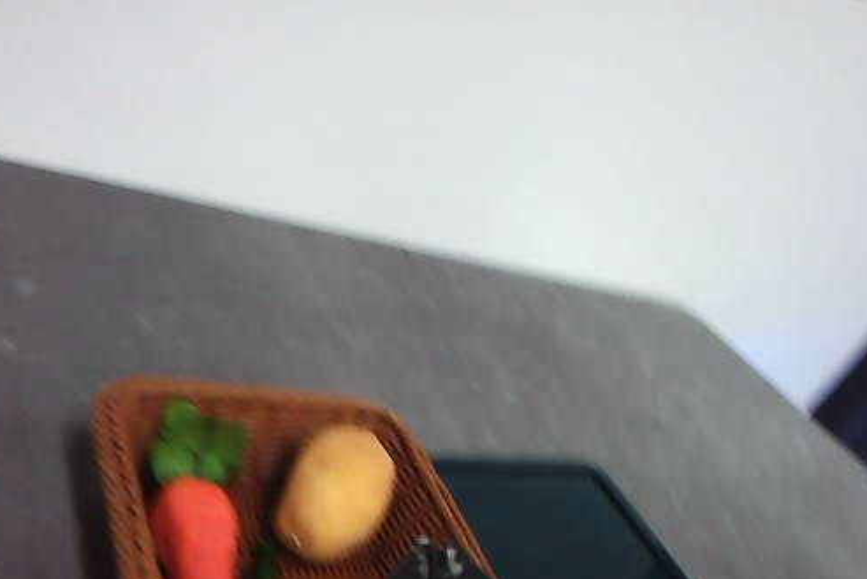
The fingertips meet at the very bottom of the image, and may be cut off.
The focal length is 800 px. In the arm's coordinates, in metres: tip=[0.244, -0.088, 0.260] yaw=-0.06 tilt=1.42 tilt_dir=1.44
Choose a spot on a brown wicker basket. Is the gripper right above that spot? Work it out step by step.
Brown wicker basket: at (120, 514)
Going straight down, the gripper lands: below the picture
Offset right in the picture ≈ -0.074 m
Offset up in the picture ≈ 0.188 m
Picture right, in the arm's axes = (cos(yaw), sin(yaw)) = (cos(-0.06), sin(-0.06)) = (0.998, -0.060)
Picture up, in the arm's axes = (-sin(yaw), cos(yaw)) = (0.060, 0.998)
Move = offset right · picture right + offset up · picture up = -0.074 · (0.998, -0.060) + 0.188 · (0.060, 0.998) = (-0.063, 0.192) m
New position = tip + move = (0.244, -0.088) + (-0.063, 0.192) = (0.181, 0.104) m
Distance to move = √((-0.063)² + 0.192²) = 0.202 m
Lined up (within 0.02 m)? 0.202 ≥ 0.02, so no
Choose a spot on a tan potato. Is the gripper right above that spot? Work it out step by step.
Tan potato: at (335, 491)
Going straight down, the gripper lands: below the picture
Offset right in the picture ≈ 0.019 m
Offset up in the picture ≈ 0.249 m
Picture right, in the arm's axes = (cos(yaw), sin(yaw)) = (cos(-0.06), sin(-0.06)) = (0.998, -0.060)
Picture up, in the arm's axes = (-sin(yaw), cos(yaw)) = (0.060, 0.998)
Move = offset right · picture right + offset up · picture up = 0.019 · (0.998, -0.060) + 0.249 · (0.060, 0.998) = (0.034, 0.247) m
New position = tip + move = (0.244, -0.088) + (0.034, 0.247) = (0.278, 0.159) m
Distance to move = √(0.034² + 0.247²) = 0.249 m
Lined up (within 0.02 m)? 0.249 ≥ 0.02, so no
